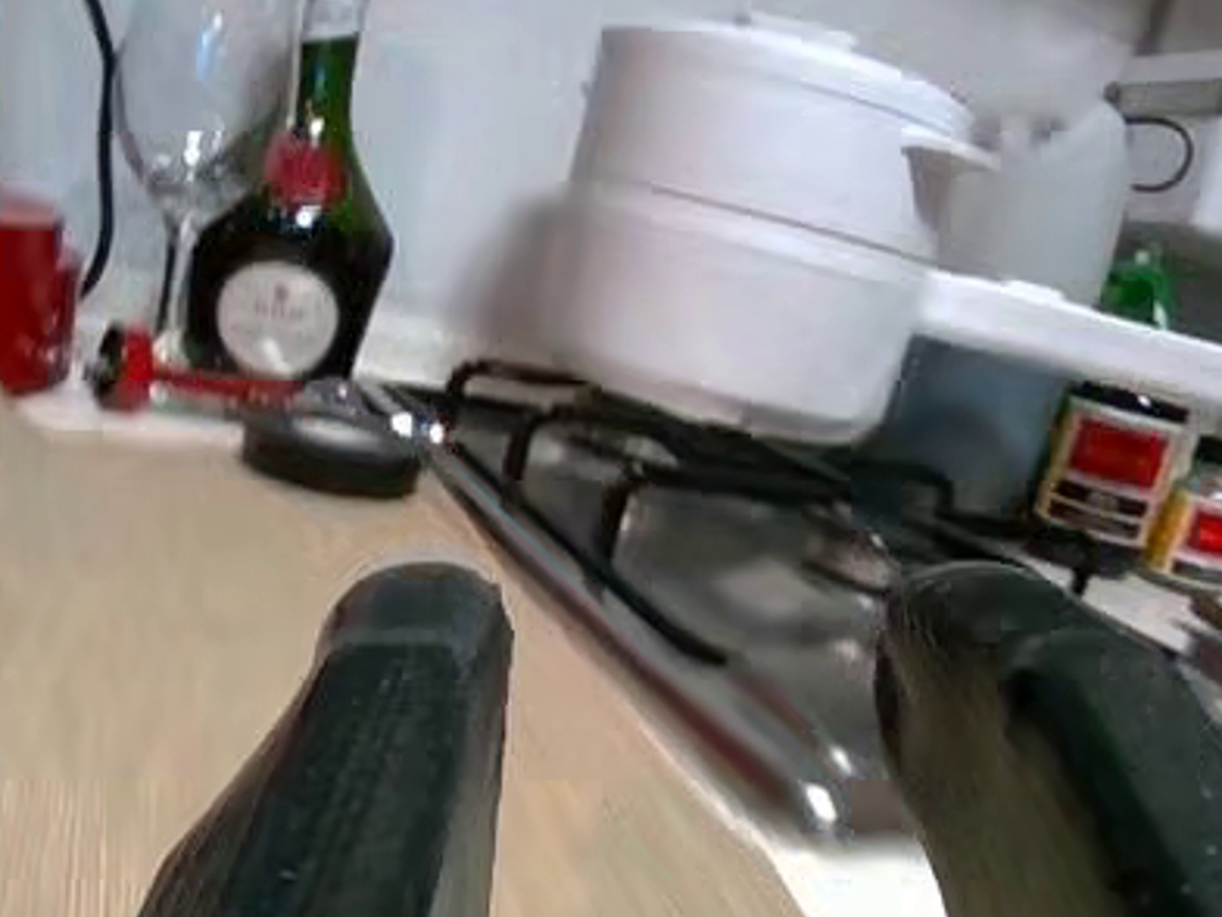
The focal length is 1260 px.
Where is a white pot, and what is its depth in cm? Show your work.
Position in the image: (765, 123)
Edge pixels: (592, 81), (899, 150)
Size in the image = sqrt((899 - 592)^2 + (150 - 81)^2) = 315 px
True size: about 15.3 cm
Distance = focal length * true size / size in the image = 1260 * 15.3 / 315 = 61.2 cm
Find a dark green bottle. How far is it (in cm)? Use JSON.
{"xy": [285, 272], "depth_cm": 60.5}
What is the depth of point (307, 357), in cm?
62.3
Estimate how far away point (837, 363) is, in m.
0.604
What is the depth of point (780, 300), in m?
0.583
